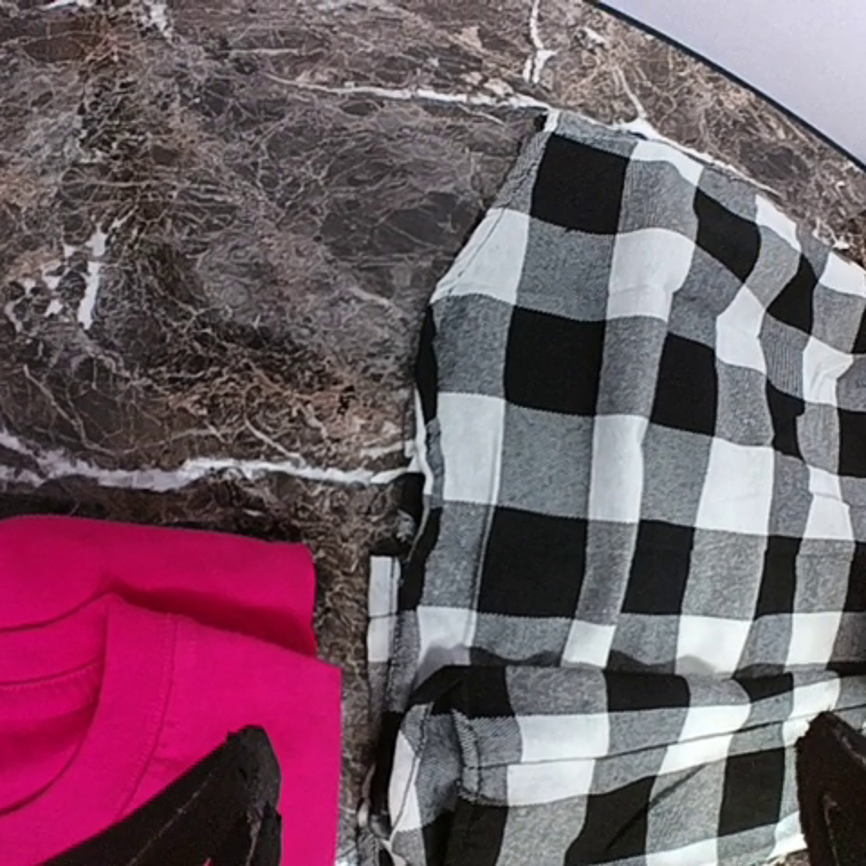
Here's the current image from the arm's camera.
To be in line with the red cloth at 94,704, the fingertips should slide 123 mm to the left.
To be level with the red cloth at 94,704, the gripper must still advance 28 mm.
